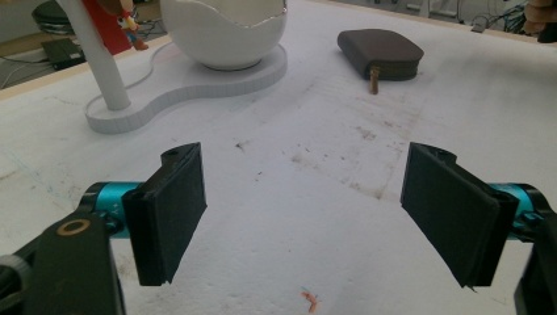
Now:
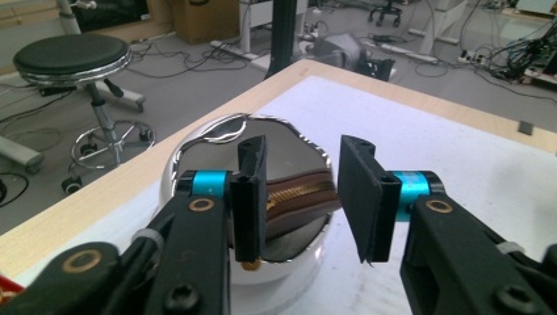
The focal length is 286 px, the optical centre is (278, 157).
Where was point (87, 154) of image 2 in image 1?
hidden
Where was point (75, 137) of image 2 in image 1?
hidden
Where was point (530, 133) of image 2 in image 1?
[480, 30]
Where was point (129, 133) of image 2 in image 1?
hidden
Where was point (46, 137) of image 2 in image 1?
hidden
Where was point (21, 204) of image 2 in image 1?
hidden
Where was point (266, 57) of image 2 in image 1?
hidden
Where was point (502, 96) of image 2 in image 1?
hidden
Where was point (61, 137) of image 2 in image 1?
hidden
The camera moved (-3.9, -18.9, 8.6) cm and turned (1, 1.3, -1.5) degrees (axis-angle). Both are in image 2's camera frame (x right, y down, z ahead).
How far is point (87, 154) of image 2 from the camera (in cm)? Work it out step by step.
Match in image 1: hidden, so can't triangulate
Depth ≈ 117.3 cm
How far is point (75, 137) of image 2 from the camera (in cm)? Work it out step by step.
Match in image 1: hidden, so can't triangulate
Depth ≈ 134.5 cm
